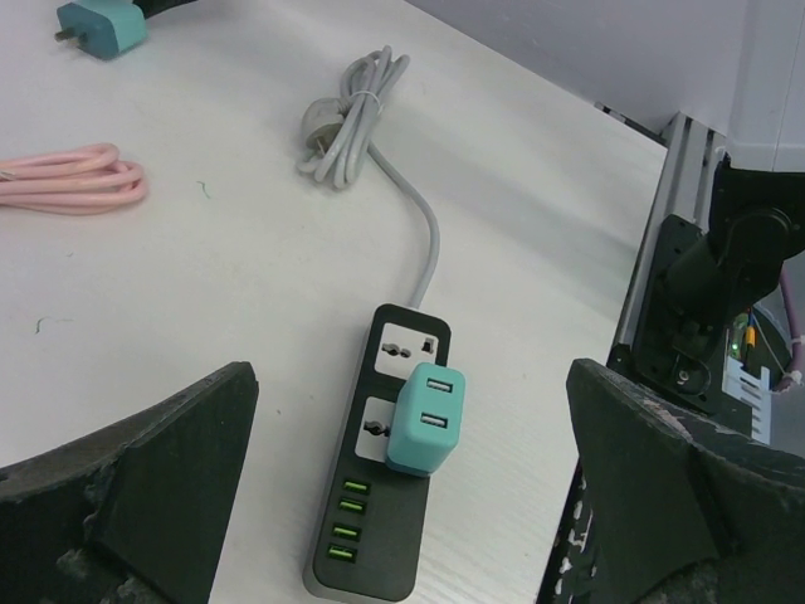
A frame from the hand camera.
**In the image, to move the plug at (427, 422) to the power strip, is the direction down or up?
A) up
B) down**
B

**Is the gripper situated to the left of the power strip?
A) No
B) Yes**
A

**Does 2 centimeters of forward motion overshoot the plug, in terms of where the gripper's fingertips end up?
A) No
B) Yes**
A

